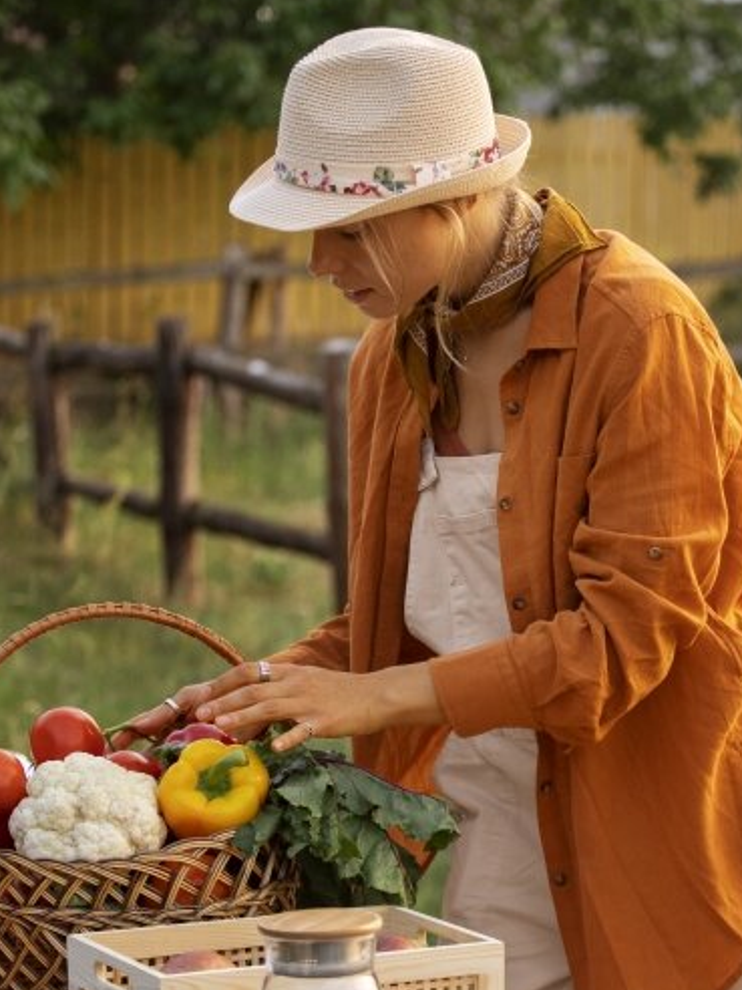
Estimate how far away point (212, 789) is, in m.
2.703
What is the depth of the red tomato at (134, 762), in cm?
280.5
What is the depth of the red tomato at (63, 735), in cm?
289.3
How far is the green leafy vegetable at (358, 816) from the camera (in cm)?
273.4
